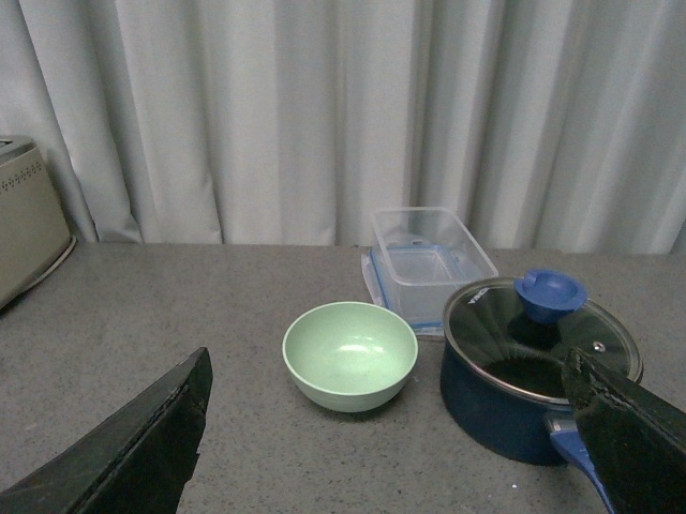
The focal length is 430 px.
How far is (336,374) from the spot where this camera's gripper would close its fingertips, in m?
0.369

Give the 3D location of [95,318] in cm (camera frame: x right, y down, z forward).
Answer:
(-32.0, 7.3, 54.8)

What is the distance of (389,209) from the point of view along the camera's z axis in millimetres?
677

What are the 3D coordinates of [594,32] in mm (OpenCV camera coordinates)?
(342, -314, 576)

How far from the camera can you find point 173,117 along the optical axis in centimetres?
60.1

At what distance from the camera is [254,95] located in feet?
1.934

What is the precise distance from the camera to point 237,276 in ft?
2.074

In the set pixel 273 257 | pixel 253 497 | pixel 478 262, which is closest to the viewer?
pixel 253 497

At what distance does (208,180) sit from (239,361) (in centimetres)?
31.9

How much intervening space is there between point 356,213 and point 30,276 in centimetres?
48.4

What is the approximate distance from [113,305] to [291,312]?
0.241 meters

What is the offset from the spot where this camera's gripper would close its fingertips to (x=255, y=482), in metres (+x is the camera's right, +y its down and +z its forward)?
(-0.082, 0.163, 0.256)

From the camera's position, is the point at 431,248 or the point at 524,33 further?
the point at 431,248

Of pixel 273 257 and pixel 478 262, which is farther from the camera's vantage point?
pixel 273 257

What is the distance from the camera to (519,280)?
38.1 cm

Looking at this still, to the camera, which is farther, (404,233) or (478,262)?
(404,233)

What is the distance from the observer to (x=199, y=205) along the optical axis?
678 millimetres

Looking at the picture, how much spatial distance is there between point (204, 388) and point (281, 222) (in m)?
0.612

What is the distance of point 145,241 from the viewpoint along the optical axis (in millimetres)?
728

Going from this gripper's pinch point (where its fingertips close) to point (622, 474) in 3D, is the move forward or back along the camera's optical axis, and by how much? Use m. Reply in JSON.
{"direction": "back", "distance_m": 0.018}

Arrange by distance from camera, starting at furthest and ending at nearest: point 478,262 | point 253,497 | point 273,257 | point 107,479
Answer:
1. point 273,257
2. point 478,262
3. point 253,497
4. point 107,479

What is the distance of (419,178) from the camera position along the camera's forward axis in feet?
2.273

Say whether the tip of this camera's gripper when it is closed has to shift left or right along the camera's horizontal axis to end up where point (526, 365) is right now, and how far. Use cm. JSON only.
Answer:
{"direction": "right", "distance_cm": 14.4}

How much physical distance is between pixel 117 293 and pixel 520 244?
2.094ft

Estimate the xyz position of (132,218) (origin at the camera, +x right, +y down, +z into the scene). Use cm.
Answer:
(-35.2, -7.3, 70.8)

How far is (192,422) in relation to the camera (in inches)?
3.51

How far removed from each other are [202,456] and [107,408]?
0.123m
